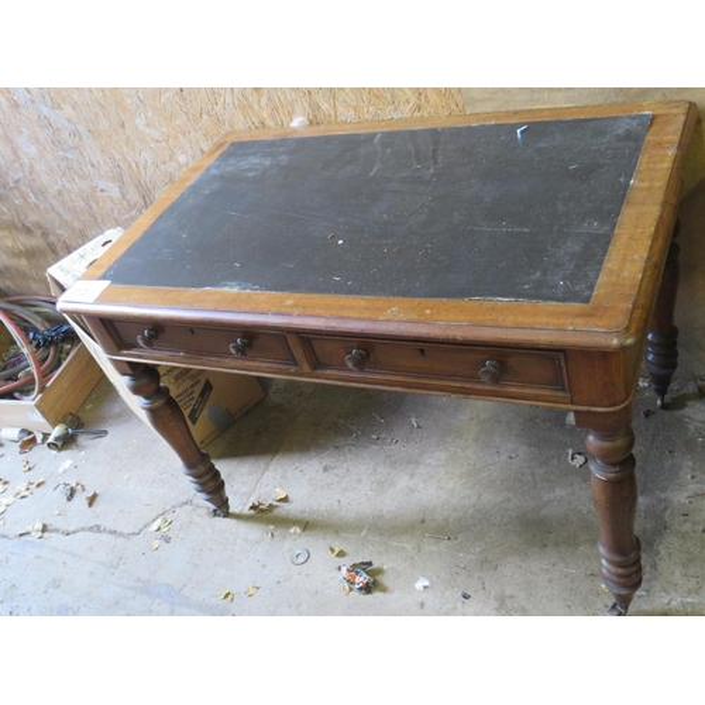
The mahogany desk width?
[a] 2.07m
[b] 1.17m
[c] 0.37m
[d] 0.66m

[b] 1.17m

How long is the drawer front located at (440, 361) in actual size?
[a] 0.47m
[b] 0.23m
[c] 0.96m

[a] 0.47m

